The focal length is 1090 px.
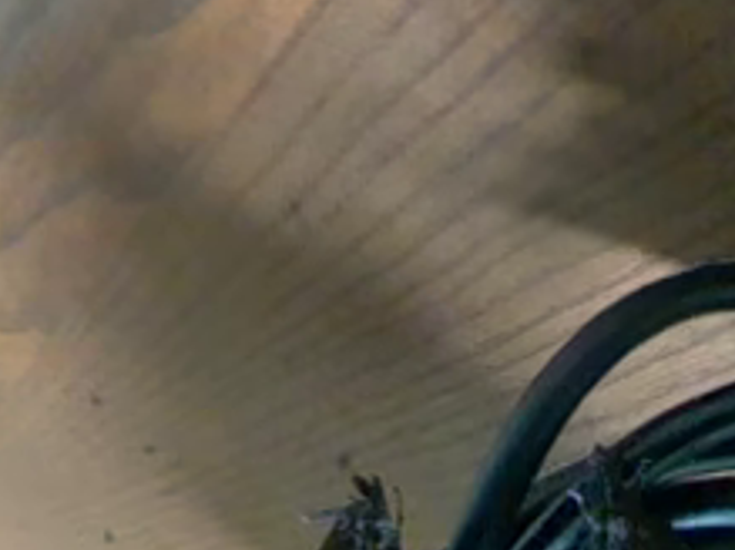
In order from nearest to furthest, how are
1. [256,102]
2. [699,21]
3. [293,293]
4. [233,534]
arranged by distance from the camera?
1. [699,21]
2. [256,102]
3. [293,293]
4. [233,534]

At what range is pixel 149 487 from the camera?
0.28 meters

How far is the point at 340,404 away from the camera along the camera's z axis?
189mm

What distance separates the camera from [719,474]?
0.360 feet

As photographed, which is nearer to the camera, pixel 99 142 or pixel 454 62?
pixel 454 62

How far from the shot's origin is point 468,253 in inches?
5.59

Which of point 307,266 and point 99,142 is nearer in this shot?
point 307,266

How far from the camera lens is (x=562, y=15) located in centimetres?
11.0

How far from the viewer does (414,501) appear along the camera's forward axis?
0.19 m

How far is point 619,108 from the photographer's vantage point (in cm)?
11.1

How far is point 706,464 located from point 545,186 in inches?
1.43

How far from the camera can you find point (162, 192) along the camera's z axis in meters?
0.19

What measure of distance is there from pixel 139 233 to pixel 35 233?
0.05 meters

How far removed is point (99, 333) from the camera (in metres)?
0.25

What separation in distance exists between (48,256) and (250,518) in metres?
0.07

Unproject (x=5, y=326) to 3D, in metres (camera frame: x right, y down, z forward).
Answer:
(-0.092, 0.013, 0.292)

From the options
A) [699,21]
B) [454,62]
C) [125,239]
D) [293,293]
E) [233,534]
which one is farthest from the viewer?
[233,534]

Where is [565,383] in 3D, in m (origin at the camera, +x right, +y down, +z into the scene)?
(0.019, 0.010, 0.105)

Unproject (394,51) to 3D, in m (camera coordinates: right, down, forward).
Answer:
(0.003, -0.027, 0.131)

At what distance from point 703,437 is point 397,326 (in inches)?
2.45

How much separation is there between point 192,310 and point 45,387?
10.4 cm

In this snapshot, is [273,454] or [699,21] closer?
[699,21]

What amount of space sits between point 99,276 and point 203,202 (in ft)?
0.19
